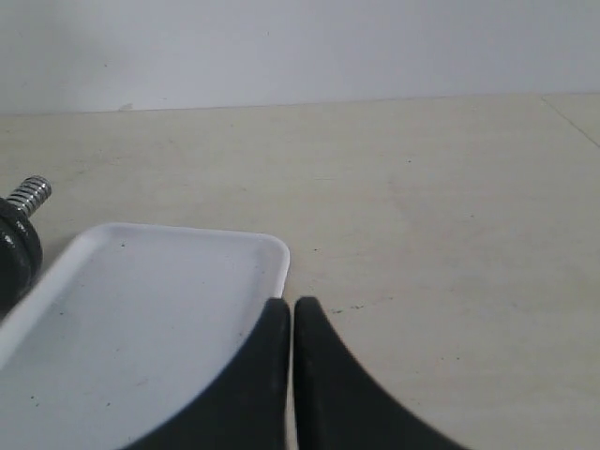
Comparing point x=327, y=158 with point x=244, y=337, the object at greater depth is point x=327, y=158.
Comparing point x=66, y=179 with point x=507, y=347, the object at greater depth is point x=66, y=179.
Comparing point x=500, y=166 with point x=24, y=352, the object at greater depth is point x=500, y=166.
Measured in 3D, the distance from point x=105, y=329 to point x=66, y=179 is 25 centimetres.
The distance of point x=327, y=158 from point x=507, y=347 is about 29 centimetres.
The straight-line distance between point x=500, y=166 and point x=24, y=352 is 47 centimetres.
As far as I can tell, point x=105, y=329 is 34 centimetres from the camera.
